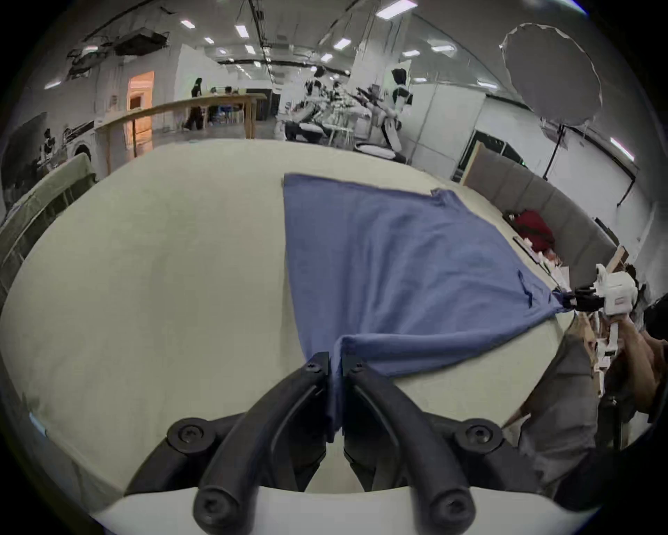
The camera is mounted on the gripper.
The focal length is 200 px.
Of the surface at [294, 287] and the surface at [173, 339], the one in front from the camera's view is the surface at [173, 339].
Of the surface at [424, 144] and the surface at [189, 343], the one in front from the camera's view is the surface at [189, 343].
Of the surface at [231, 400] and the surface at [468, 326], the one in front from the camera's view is the surface at [231, 400].
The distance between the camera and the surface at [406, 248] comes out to 29 centimeters.
